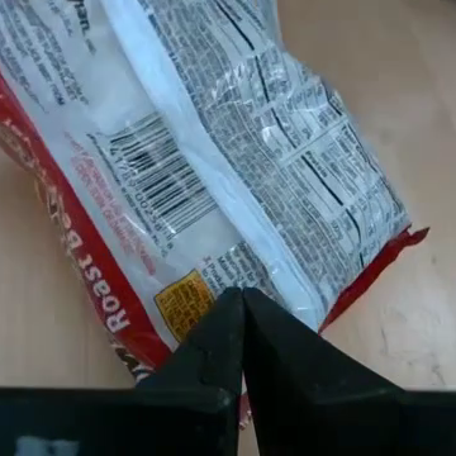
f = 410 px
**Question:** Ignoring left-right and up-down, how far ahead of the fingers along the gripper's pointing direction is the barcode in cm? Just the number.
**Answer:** 0.7

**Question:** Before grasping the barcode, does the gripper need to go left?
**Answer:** yes

